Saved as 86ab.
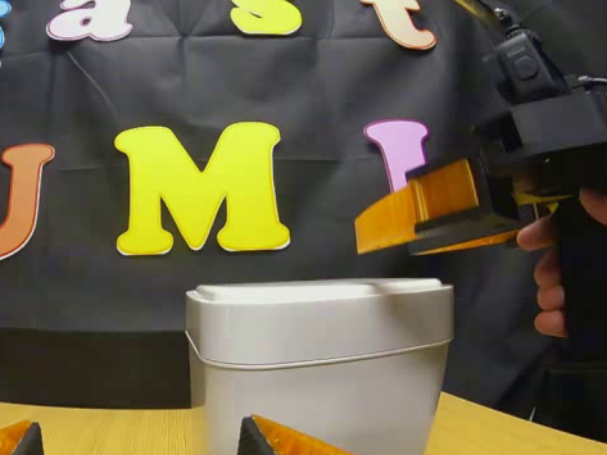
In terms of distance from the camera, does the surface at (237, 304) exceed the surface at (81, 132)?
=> No
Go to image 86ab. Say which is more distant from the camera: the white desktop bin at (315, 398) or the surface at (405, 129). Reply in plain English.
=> The surface at (405, 129) is more distant.
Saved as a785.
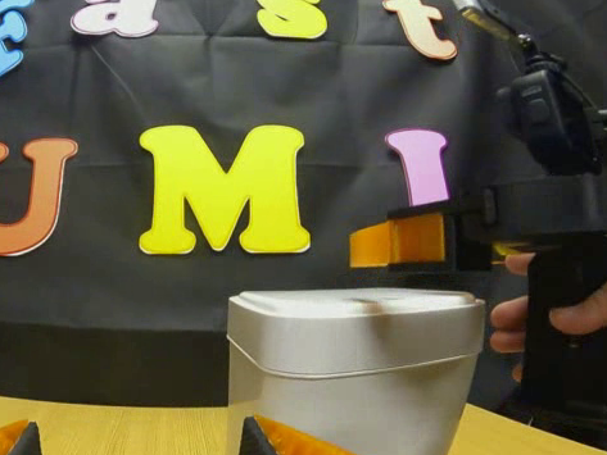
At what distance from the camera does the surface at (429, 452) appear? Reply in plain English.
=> The camera is 27.4 centimeters from the surface at (429, 452).
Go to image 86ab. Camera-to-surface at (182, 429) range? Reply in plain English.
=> I'd estimate 56.9 centimeters.
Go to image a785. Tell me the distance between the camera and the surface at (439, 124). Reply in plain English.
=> Its depth is about 95.0 centimeters.
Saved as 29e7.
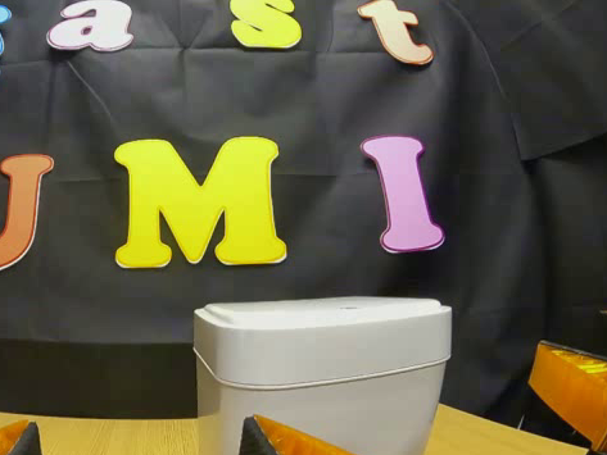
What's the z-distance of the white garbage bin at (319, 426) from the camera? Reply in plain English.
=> Approximately 24.1 centimeters.
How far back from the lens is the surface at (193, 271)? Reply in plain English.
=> Its depth is about 74.6 centimeters.
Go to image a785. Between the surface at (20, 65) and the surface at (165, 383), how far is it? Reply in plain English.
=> My estimate is 86.7 centimeters.
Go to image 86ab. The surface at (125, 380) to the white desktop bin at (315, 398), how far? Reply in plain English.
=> Around 55.9 centimeters.
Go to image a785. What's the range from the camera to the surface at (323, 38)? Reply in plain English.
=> Looks like 95.5 centimeters.
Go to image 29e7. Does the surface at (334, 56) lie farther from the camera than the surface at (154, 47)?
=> Yes
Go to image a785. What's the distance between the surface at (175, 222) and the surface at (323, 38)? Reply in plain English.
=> They're about 65.9 centimeters apart.
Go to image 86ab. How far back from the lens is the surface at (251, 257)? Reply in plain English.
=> 77.3 centimeters.
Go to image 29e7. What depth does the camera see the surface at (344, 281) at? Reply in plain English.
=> 84.2 centimeters.
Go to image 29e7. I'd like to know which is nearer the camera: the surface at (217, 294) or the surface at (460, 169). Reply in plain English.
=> The surface at (217, 294) is nearer the lens.
